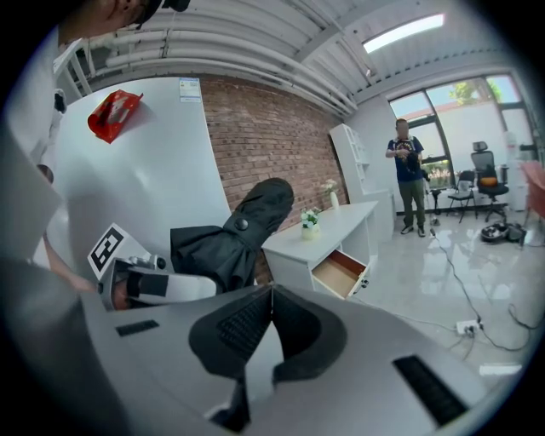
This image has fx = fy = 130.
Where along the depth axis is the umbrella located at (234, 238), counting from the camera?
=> Depth: 14 cm.
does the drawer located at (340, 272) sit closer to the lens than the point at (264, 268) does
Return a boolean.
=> true
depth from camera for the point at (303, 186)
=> Roughly 142 cm.
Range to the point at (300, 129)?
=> Roughly 147 cm from the viewpoint.
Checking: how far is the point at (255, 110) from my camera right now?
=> Roughly 110 cm.
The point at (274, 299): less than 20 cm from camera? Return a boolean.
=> true
